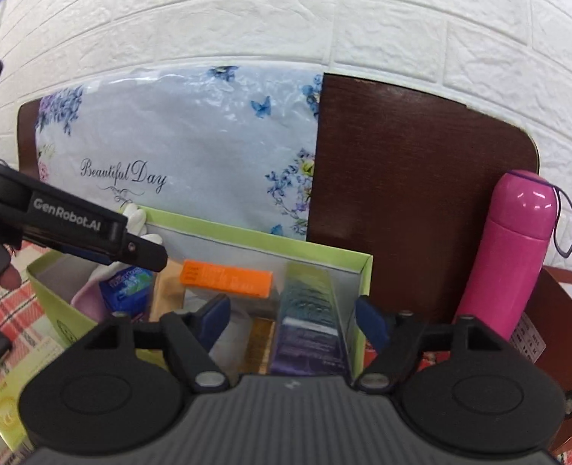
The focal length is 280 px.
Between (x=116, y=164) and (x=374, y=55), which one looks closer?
(x=374, y=55)

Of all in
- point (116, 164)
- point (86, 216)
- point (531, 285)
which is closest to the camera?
point (86, 216)

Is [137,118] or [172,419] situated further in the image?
[137,118]

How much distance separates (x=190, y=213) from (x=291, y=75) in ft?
0.559

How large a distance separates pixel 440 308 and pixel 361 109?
208 millimetres

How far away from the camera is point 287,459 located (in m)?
0.035

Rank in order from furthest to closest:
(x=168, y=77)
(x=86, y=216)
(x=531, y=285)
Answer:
(x=168, y=77) → (x=531, y=285) → (x=86, y=216)

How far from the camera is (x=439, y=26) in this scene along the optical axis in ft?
0.566

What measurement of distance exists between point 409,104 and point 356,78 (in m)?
0.048

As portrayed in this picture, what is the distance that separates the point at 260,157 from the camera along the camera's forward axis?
0.243 metres

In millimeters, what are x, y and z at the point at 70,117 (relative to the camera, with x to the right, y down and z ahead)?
(-312, -165, 289)

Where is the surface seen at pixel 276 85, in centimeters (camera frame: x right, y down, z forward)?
(-0.9, -12.5, 21.6)

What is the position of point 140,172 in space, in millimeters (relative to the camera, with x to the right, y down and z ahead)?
(-168, -69, 286)

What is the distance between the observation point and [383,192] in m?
0.226

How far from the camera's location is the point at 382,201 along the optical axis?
22.9 cm

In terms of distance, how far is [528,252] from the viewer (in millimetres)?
152

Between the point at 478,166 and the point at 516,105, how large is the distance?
0.085 meters

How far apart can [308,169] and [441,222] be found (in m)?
0.128

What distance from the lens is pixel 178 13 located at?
226 millimetres

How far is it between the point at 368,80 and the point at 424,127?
60 mm

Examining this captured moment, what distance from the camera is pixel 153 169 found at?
0.279 meters

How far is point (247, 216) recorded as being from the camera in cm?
26.9

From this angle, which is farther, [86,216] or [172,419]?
[86,216]
